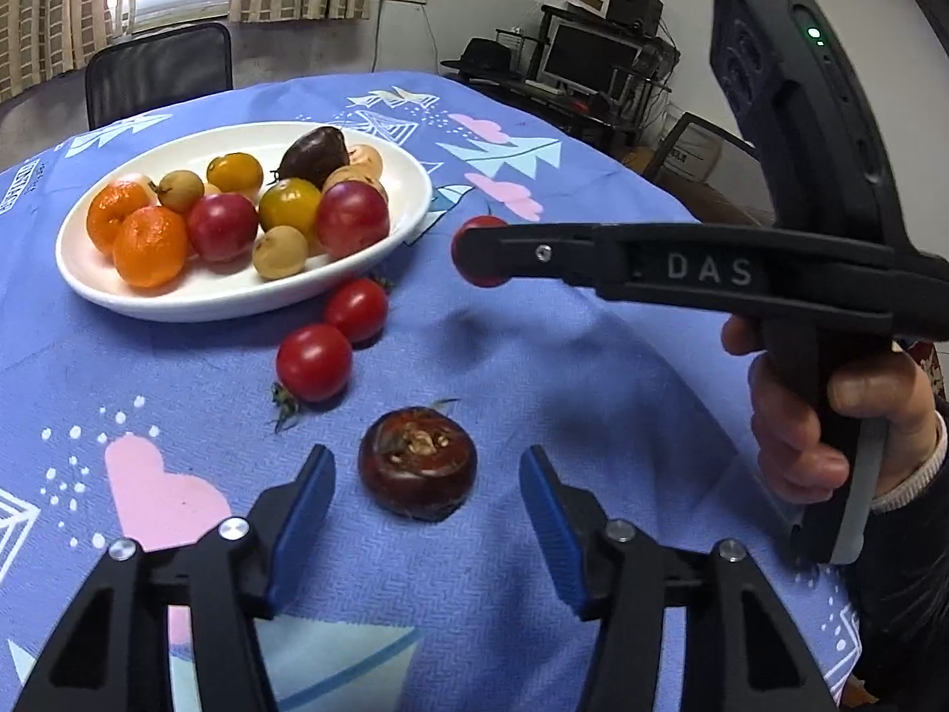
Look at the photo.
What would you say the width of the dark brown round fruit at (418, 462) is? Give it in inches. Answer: 1.6 inches
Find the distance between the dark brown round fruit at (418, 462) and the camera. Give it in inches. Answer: 4.9 inches
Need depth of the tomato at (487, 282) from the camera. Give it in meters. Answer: 0.141 meters
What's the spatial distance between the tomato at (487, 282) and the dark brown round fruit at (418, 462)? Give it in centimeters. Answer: 6.7 centimeters
